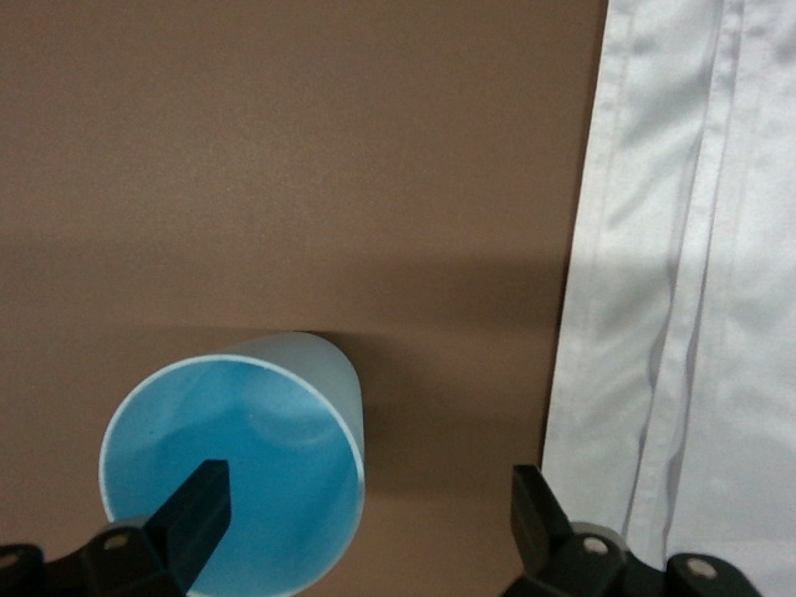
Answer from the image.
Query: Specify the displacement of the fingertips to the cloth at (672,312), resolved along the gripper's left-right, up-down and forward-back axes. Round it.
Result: Right: 5 inches, up: 2 inches, forward: 2 inches
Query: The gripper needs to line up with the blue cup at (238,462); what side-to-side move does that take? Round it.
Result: Left: 2 inches
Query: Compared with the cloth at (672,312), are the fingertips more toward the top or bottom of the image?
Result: Bottom
